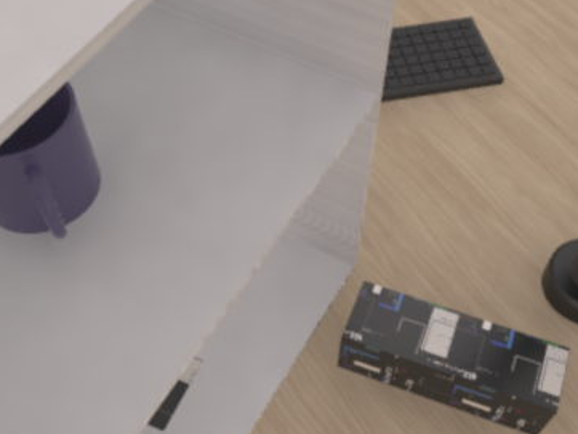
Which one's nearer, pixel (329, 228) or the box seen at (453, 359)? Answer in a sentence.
Of pixel (329, 228) and the box seen at (453, 359), the shallower in depth is the box seen at (453, 359).

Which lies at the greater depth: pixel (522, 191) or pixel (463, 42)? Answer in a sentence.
When pixel (522, 191) and pixel (463, 42) are compared by camera distance, the farther is pixel (463, 42).

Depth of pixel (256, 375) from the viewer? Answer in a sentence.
Pixel (256, 375) appears at a camera distance of 72.9 centimetres.

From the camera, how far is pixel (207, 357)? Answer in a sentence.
The range from the camera to pixel (207, 357) is 74.1 centimetres.

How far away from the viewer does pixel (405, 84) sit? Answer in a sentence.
The distance from the camera to pixel (405, 84) is 97.3 centimetres.

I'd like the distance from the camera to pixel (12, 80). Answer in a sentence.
The distance from the camera to pixel (12, 80) is 23.7 centimetres.

